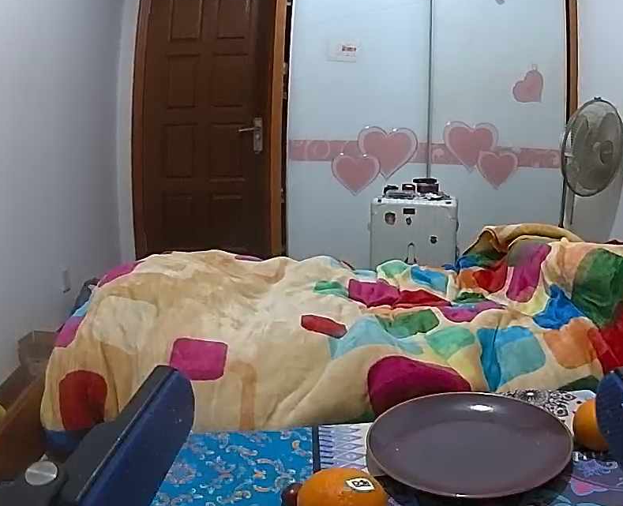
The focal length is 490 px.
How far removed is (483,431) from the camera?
45.2cm

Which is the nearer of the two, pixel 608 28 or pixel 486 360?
pixel 486 360

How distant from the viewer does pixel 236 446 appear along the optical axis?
46.1 cm

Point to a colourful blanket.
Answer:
(394, 322)

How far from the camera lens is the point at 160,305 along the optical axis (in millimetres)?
848

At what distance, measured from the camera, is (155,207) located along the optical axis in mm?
2870

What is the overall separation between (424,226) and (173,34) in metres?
1.933

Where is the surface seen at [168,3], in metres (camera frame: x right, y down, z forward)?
(-0.936, -1.497, 2.620)

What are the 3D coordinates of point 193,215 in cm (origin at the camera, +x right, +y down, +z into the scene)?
(-72.1, -22.2, 287.9)

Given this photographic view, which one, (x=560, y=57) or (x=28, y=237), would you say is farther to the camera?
(x=560, y=57)

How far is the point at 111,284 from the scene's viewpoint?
2.973 ft

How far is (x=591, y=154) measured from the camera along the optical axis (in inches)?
68.38

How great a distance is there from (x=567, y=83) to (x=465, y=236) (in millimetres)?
1001

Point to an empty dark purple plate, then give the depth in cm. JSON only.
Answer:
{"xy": [468, 446], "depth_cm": 42.9}

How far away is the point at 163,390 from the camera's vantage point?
0.104 meters

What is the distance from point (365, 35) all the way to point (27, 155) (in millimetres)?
1621

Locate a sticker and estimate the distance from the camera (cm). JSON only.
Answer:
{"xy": [360, 485], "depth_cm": 32.2}

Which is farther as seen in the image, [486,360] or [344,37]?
[344,37]

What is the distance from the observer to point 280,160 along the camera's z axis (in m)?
2.224

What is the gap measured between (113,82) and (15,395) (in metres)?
1.880
